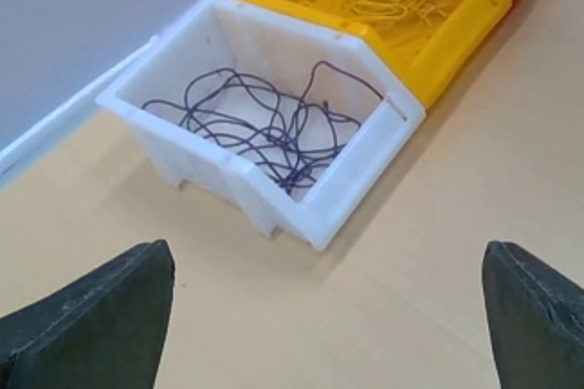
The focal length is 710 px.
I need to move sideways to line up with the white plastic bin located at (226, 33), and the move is 8.7 cm left.
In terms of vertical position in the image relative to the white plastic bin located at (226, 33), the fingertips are further down.
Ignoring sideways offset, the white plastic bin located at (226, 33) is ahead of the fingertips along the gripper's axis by 33.2 cm.
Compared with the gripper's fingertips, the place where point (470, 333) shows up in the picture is lower.
